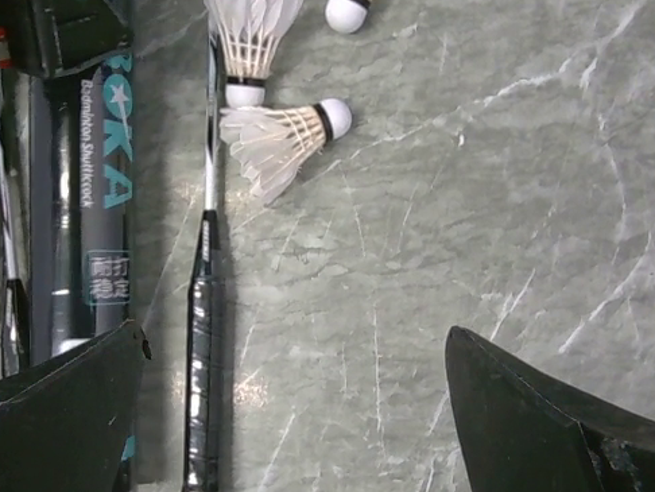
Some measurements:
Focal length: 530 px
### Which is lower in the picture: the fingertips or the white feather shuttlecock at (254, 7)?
the fingertips

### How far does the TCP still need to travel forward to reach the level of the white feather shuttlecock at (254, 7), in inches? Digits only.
9.9

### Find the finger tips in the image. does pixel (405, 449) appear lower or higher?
lower

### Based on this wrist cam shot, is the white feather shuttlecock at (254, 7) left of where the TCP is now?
yes

